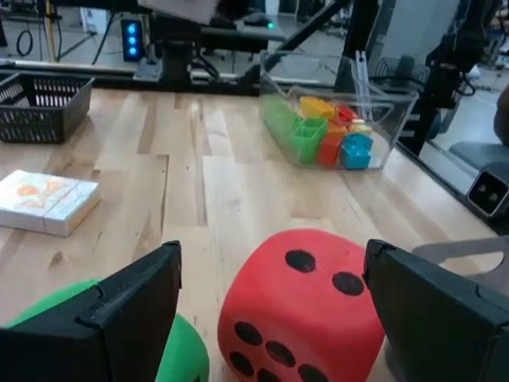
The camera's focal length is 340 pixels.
By how much should the gripper move forward to bring its tips level with the white-and-orange card box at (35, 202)?
[A] 195 millimetres
[B] 310 millimetres
=> A
The gripper needs to line up with the small blue brick at (355, 157); what side-to-side move does that take?
[A] left 140 millimetres
[B] right 140 millimetres
=> B
How deep is the small blue brick at (355, 157) relative to the fingertips, in the gripper's pointing direction?
[A] 363 millimetres
[B] 203 millimetres
=> A
How far should the hand move laterally to line up with the white-and-orange card box?
[A] right 203 millimetres
[B] left 203 millimetres
=> B
